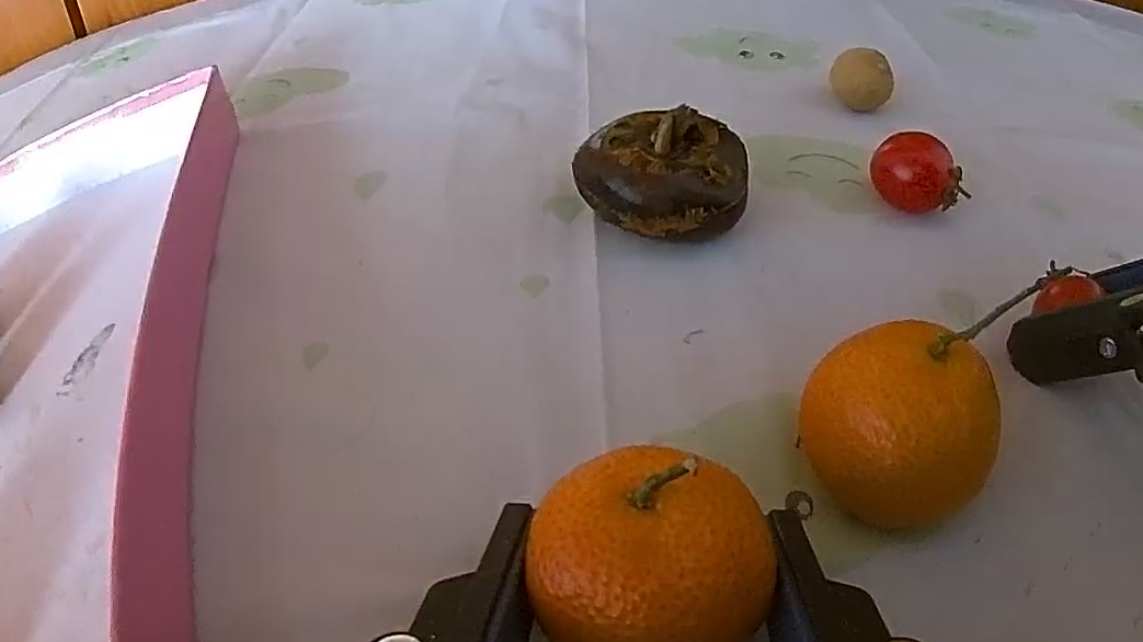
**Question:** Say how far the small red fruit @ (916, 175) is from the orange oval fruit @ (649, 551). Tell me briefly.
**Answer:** I get 15.7 cm.

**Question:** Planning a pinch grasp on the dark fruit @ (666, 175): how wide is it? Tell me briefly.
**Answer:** Looks like 4.8 cm.

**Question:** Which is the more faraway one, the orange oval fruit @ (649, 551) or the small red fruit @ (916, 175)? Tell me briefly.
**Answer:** The small red fruit sits farther back.

